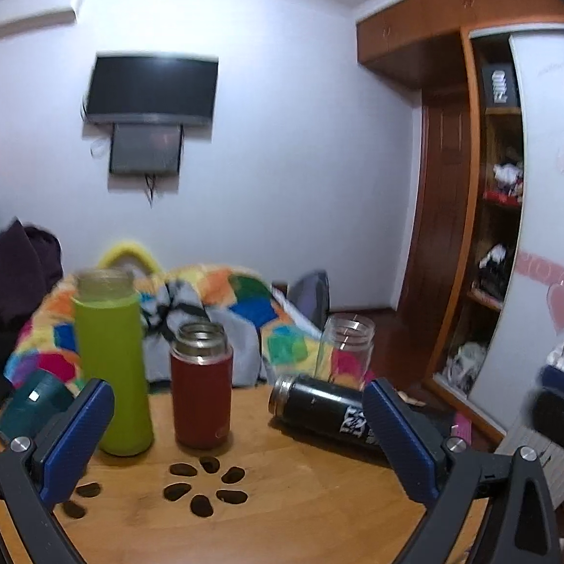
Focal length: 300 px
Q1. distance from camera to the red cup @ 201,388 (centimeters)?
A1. 25.6cm

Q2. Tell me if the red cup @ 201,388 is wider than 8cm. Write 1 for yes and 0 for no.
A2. 0

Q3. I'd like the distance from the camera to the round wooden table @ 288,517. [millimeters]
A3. 198mm

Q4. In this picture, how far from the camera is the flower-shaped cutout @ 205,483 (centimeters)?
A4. 23.4cm

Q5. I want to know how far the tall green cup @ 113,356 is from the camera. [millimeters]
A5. 226mm

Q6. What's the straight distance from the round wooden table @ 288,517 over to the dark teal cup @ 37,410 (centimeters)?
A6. 24.6cm

